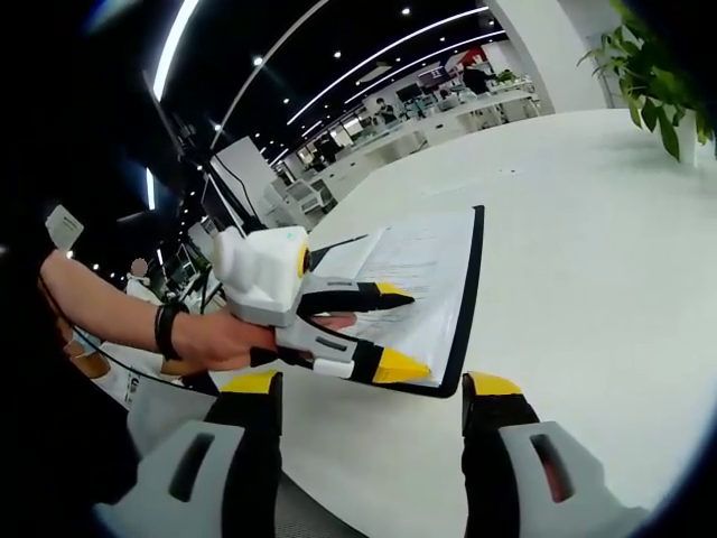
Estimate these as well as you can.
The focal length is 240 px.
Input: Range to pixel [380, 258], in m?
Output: 0.398
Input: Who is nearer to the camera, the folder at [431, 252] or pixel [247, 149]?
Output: folder at [431, 252]
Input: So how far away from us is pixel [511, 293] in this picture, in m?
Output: 0.211
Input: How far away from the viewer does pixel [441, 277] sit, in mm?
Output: 280
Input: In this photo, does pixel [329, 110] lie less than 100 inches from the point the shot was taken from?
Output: no
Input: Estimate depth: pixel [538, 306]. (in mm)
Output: 180
